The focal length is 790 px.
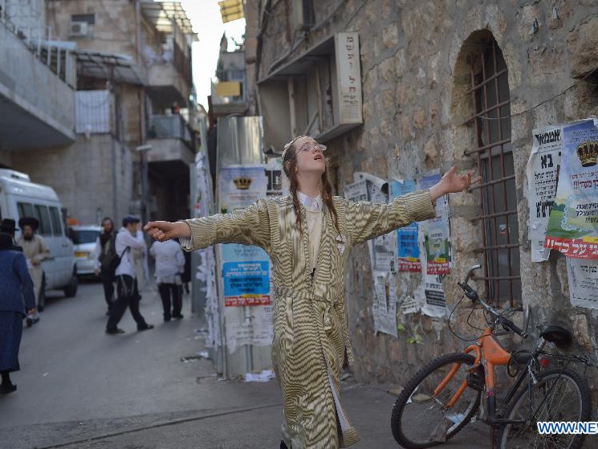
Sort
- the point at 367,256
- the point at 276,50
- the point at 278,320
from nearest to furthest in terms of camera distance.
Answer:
1. the point at 278,320
2. the point at 367,256
3. the point at 276,50

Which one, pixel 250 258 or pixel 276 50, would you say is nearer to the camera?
pixel 250 258

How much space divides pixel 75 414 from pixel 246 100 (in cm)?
2126

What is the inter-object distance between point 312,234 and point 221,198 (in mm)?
4570

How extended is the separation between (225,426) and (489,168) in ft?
9.35

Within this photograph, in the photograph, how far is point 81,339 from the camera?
12219 millimetres

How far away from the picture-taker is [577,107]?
4.28 metres

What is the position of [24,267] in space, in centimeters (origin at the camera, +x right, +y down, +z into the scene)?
(-290, 46, 833)

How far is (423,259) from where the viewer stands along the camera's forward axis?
6.54m

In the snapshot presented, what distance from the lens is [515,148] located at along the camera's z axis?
496 cm

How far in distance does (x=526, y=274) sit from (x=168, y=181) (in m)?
44.0

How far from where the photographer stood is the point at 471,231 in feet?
19.4

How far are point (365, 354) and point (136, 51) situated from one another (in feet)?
104

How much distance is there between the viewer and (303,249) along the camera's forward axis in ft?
12.4

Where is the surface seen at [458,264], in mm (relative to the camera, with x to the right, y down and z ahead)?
(1209, 304, 5948)

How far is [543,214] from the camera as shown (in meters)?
4.64

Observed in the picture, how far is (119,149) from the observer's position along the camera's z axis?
33.5 meters

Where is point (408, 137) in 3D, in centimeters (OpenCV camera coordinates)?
(95, -75, 677)

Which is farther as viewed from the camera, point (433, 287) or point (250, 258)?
point (250, 258)

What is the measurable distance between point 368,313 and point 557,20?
4.18 metres

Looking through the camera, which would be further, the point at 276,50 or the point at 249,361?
the point at 276,50

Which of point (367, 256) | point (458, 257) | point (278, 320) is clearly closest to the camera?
point (278, 320)

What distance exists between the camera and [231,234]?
3.82 metres
